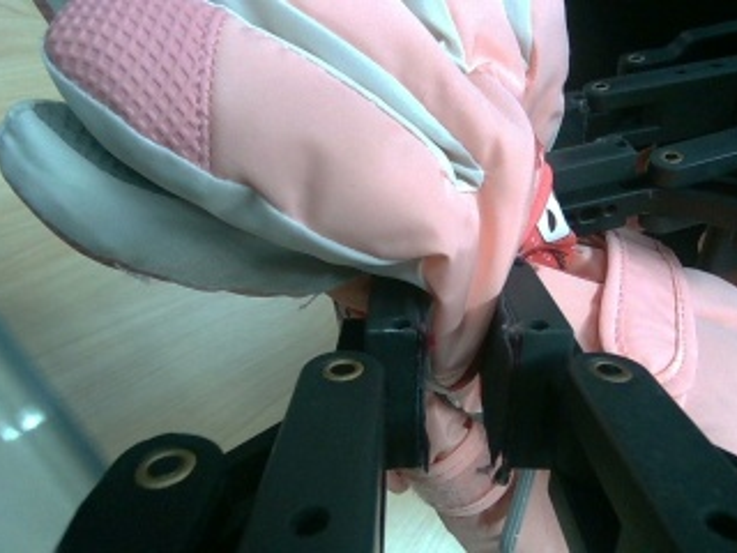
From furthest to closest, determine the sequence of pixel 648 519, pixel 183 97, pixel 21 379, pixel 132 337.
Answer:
pixel 132 337 > pixel 21 379 > pixel 183 97 > pixel 648 519

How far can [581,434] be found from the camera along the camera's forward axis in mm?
65

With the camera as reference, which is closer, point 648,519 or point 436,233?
point 648,519

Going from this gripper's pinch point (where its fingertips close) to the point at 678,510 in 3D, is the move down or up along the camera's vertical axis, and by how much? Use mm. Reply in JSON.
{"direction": "down", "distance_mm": 16}

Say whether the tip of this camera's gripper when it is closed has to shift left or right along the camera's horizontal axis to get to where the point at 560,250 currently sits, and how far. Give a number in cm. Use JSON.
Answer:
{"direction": "right", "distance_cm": 2.4}

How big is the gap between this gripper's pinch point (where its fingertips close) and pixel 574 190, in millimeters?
44

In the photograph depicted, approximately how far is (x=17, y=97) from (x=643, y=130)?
358 mm

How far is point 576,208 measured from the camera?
0.371 ft

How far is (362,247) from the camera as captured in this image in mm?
79

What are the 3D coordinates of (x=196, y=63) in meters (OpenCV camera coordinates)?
(-0.024, -0.030, 0.070)

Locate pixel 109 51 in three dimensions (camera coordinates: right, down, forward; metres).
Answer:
(-0.035, -0.030, 0.069)

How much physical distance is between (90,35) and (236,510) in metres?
0.065

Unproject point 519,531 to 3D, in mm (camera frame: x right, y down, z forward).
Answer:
(31, 52, 100)

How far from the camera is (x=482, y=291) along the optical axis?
87mm

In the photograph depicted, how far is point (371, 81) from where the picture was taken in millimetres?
75

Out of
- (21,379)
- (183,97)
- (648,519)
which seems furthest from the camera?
(21,379)

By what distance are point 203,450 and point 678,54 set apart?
0.172 metres

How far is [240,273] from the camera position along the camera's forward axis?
8.5 cm

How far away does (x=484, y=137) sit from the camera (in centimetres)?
7.9

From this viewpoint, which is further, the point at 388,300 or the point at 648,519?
the point at 388,300

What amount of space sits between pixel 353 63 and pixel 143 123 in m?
0.031

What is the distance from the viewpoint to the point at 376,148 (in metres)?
0.073

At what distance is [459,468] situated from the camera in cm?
10.1

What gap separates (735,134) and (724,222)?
2.2 centimetres

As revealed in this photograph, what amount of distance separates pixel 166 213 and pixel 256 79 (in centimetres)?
2.5

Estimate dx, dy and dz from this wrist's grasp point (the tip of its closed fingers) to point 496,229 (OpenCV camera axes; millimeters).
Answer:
(4, -15, -28)

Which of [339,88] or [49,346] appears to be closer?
[339,88]
